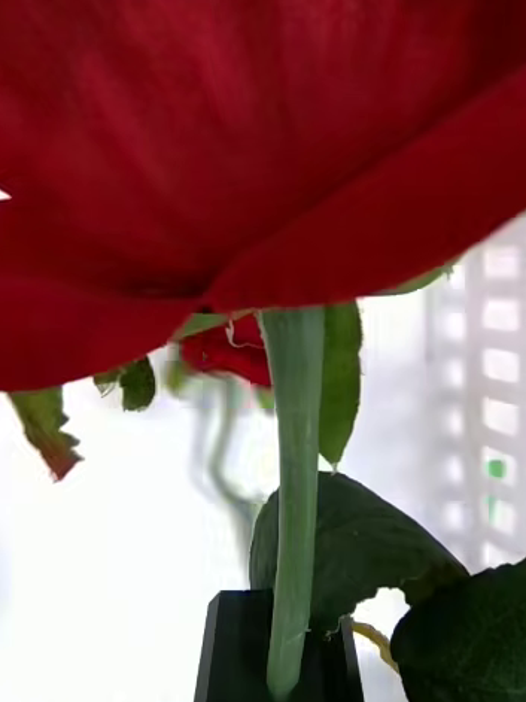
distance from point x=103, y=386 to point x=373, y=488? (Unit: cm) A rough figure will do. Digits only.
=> 14
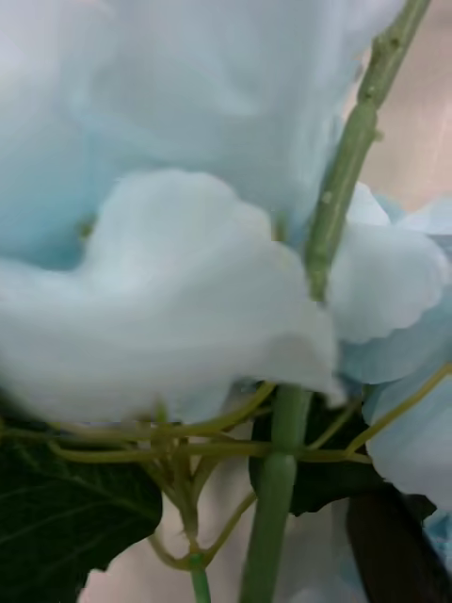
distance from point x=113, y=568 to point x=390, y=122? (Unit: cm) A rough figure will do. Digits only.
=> 17
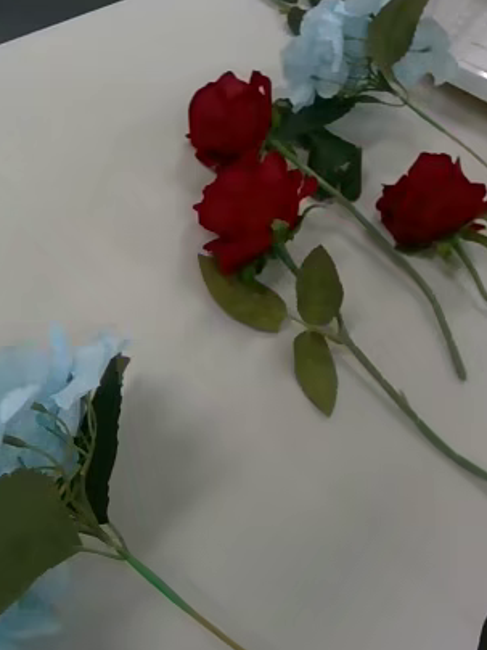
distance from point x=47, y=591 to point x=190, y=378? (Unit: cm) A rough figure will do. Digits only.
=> 15
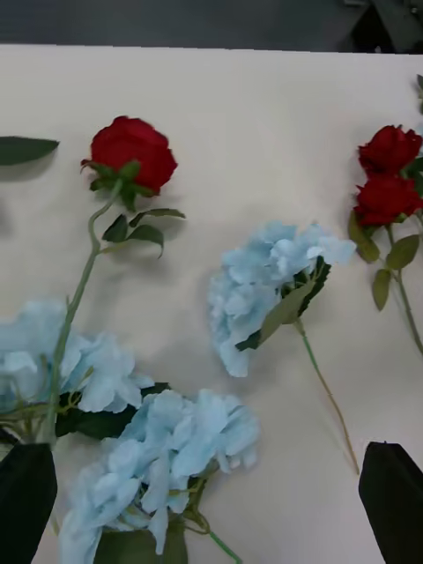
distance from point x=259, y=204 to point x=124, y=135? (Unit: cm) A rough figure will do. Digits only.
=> 19
